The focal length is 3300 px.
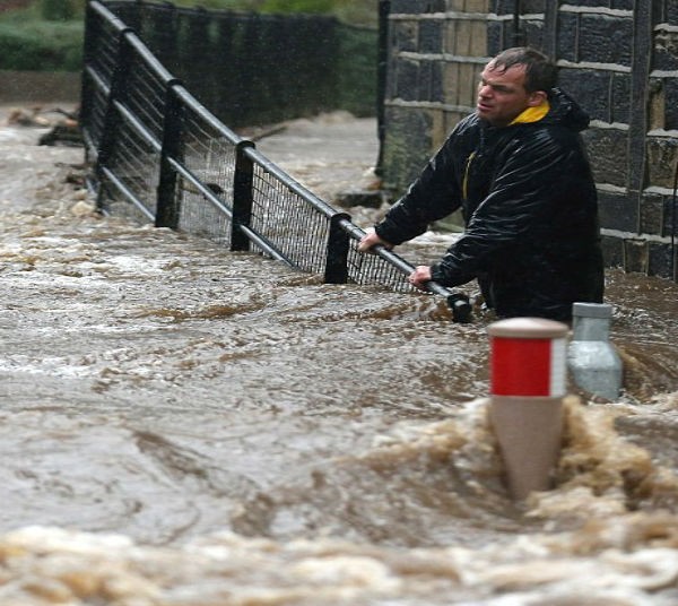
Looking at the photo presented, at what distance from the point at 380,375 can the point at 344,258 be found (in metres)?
4.91

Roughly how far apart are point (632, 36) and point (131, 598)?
13283 mm

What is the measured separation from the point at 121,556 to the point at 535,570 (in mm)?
1157

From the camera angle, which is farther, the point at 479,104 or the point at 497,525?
the point at 479,104

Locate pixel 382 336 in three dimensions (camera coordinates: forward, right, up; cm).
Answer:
(1522, 20, -15)

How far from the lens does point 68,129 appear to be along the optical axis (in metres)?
36.3

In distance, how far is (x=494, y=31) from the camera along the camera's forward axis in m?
24.8

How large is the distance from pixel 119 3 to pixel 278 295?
14.4m

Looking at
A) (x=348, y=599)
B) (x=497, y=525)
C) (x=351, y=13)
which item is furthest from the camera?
(x=351, y=13)

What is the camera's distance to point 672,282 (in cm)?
2073

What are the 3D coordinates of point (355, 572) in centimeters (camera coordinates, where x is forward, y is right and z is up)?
(877, 4, -72)

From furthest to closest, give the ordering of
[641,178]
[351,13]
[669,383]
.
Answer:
[351,13] → [641,178] → [669,383]

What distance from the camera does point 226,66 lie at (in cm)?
4131

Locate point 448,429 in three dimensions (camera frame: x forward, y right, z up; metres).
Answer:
(11.17, 0.37, -0.43)

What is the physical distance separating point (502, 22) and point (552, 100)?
29.5ft

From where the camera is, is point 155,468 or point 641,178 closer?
point 155,468

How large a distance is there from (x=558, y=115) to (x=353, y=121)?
112 ft

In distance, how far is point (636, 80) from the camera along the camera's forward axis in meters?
21.1

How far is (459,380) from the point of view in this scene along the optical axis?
44.3 feet

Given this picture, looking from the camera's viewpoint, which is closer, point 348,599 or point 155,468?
point 348,599

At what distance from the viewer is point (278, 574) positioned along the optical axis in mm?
8758

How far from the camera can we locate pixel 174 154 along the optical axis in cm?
2436

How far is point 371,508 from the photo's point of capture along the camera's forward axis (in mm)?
10086
